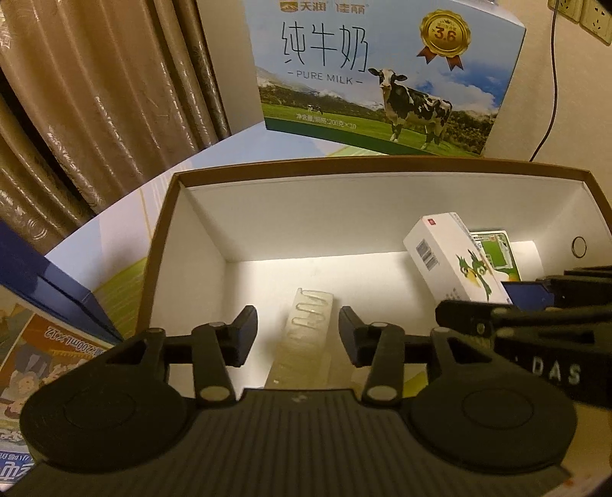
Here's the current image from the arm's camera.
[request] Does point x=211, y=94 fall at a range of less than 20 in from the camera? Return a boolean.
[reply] False
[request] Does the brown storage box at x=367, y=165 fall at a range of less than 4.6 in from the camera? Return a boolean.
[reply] False
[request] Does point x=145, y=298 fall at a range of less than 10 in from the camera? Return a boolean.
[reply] True
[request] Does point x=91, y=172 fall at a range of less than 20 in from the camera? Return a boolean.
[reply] False
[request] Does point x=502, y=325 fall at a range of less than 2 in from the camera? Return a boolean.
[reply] False
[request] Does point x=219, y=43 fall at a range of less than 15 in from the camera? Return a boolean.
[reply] False
